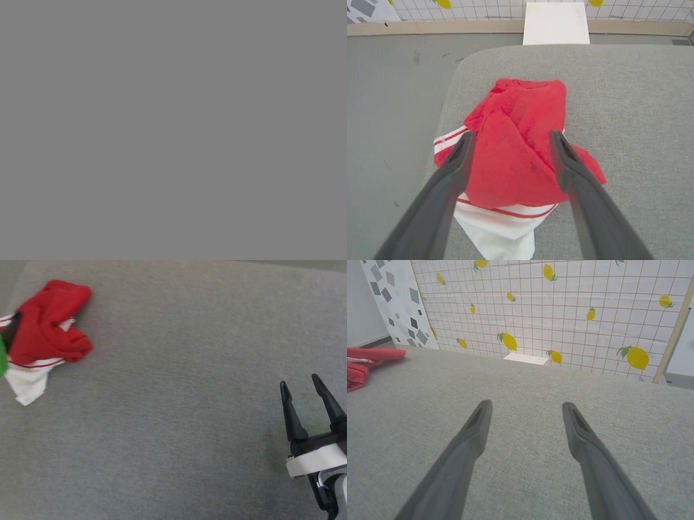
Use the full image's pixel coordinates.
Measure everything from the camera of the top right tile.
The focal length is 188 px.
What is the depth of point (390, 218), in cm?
58.9
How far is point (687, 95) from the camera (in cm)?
25.0
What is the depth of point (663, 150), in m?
0.219
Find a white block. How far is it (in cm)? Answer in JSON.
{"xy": [556, 23], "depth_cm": 65.0}
